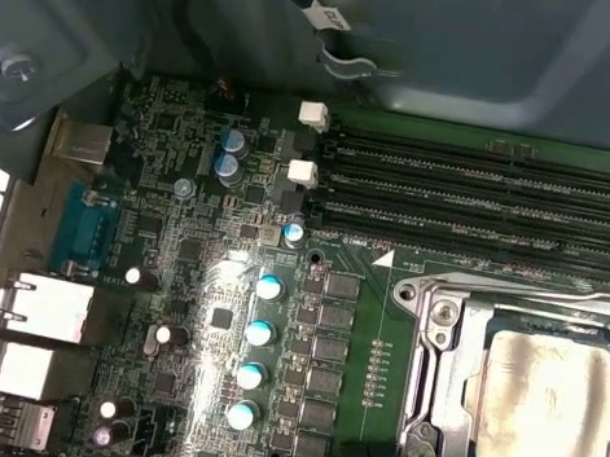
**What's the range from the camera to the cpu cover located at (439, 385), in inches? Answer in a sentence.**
The camera sees the cpu cover located at (439, 385) at a depth of 6.1 inches.

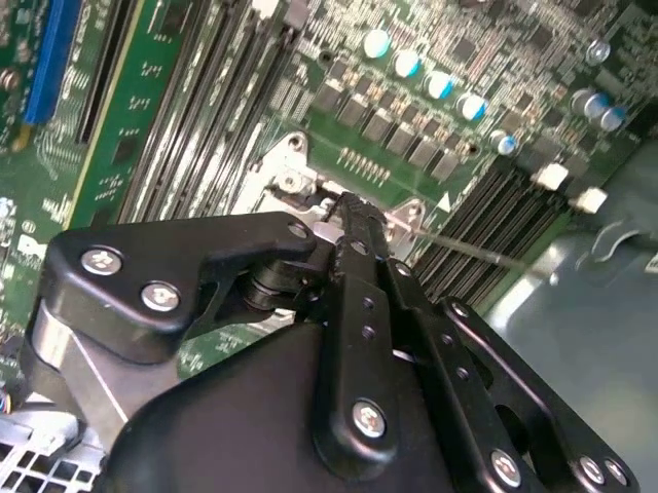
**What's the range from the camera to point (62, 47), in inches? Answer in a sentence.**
The camera sees point (62, 47) at a depth of 5.3 inches.

